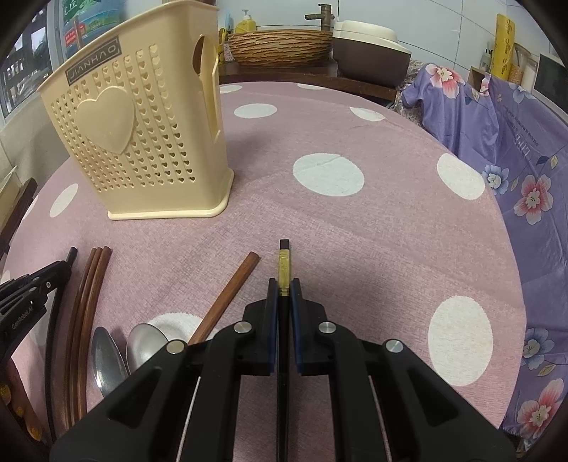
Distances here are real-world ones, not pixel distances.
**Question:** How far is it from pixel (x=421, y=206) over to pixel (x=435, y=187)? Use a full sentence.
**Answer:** The actual distance between pixel (x=421, y=206) and pixel (x=435, y=187) is close to 48 mm.

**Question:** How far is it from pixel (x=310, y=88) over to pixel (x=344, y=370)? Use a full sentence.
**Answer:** The actual distance between pixel (x=310, y=88) and pixel (x=344, y=370) is close to 495 mm.

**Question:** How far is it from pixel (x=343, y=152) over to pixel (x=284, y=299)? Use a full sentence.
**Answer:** The actual distance between pixel (x=343, y=152) and pixel (x=284, y=299) is close to 182 mm.

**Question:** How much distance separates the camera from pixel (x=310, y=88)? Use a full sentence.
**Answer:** The camera is separated from pixel (x=310, y=88) by 401 mm.

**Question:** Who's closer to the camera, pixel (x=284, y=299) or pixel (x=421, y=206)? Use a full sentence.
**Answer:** Looking at pixel (x=284, y=299) and pixel (x=421, y=206), what sits nearer the lens is pixel (x=284, y=299).

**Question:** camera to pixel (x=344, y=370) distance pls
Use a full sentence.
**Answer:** In this image, the depth of pixel (x=344, y=370) is roughly 52 mm.

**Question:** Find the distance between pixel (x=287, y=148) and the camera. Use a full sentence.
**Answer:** As far as I can tell, pixel (x=287, y=148) is 232 mm from the camera.

